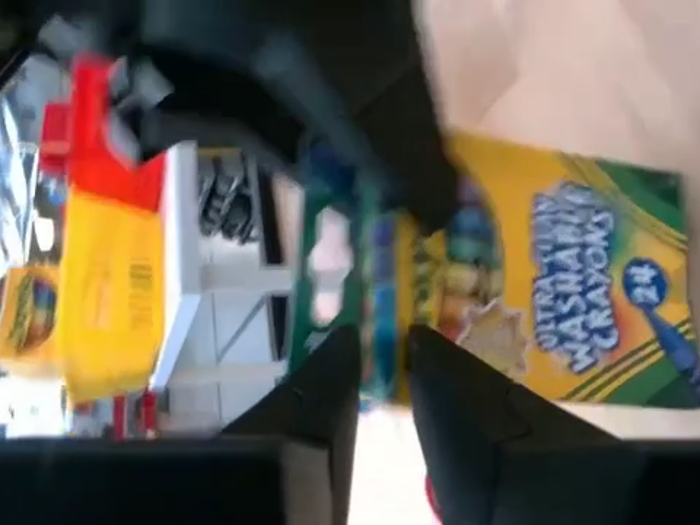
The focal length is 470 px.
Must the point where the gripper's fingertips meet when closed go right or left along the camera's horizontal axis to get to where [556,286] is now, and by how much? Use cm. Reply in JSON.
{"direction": "right", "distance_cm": 4.6}

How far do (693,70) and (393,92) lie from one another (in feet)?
0.381

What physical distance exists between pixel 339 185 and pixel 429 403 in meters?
0.058

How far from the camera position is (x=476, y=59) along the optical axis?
0.800ft

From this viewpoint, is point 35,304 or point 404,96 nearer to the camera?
point 404,96

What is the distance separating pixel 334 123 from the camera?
9.7 centimetres

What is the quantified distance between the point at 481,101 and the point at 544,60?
40 mm

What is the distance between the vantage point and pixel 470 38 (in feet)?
0.817

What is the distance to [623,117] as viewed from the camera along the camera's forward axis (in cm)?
17.2

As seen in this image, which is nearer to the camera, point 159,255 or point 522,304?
point 522,304

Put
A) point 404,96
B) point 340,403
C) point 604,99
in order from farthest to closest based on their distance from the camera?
1. point 604,99
2. point 404,96
3. point 340,403

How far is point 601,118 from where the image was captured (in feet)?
0.589

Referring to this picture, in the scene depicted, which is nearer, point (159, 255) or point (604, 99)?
point (604, 99)

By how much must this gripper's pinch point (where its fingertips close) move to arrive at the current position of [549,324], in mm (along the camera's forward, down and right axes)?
(12, -4, 43)

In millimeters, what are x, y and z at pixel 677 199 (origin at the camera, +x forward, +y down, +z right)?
(142, -19, 98)

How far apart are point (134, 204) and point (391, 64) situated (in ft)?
0.879

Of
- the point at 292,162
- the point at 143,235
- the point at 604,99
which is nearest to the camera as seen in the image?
the point at 292,162

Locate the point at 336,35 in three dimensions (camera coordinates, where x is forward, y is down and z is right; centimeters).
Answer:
(8.9, -4.3, -0.3)

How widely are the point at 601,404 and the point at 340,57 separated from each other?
0.106 metres

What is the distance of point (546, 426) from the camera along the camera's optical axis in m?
0.061

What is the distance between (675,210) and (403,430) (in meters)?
0.207

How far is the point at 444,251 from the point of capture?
0.372 ft

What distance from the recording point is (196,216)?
249 mm

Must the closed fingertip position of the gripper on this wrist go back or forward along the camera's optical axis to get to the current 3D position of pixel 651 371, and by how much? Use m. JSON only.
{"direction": "forward", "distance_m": 0.018}

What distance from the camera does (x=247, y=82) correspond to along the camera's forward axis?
0.129 m

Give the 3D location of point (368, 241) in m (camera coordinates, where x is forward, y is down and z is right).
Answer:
(0.111, -0.005, 0.004)

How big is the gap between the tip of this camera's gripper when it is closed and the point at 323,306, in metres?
0.018
